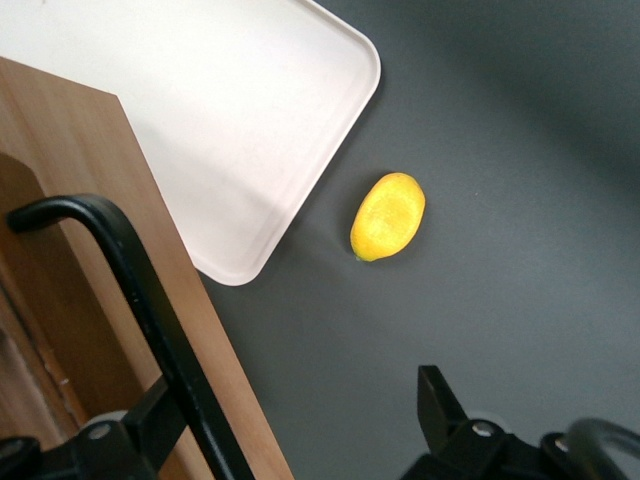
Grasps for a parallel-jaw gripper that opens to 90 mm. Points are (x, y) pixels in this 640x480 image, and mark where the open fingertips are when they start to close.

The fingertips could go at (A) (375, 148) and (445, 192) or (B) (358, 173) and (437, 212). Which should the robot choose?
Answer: B

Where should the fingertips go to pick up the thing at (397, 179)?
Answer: [[350, 198], [418, 237]]

